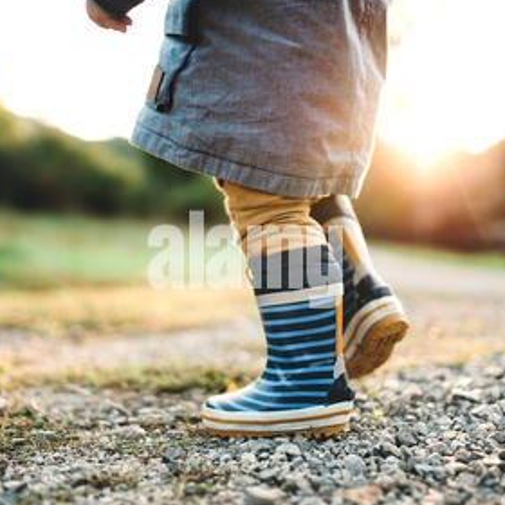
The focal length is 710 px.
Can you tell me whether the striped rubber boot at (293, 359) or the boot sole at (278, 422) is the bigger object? the striped rubber boot
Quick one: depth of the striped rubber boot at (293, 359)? 79.7 centimeters
